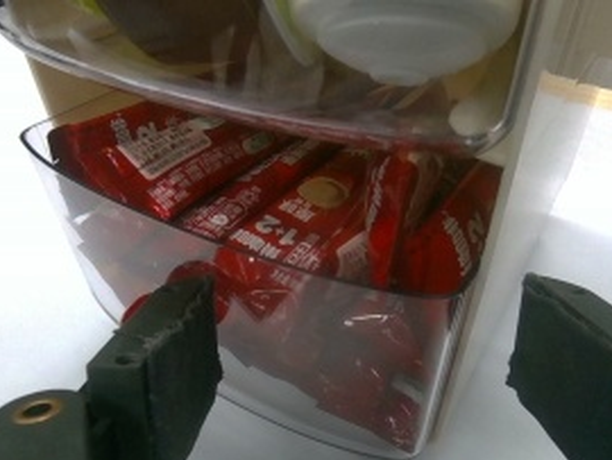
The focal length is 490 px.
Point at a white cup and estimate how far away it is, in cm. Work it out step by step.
Location: (397, 28)
Edge pixels: (316, 43), (504, 43)
Apparent size = 504 - 316 = 188 px
Physical size ~ 2.8 cm
Depth = focal length * physical size / apparent size = 490 * 2.8 / 188 = 7.3 cm
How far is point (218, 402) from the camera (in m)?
0.16
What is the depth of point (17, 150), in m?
0.29
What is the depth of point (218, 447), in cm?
15.0
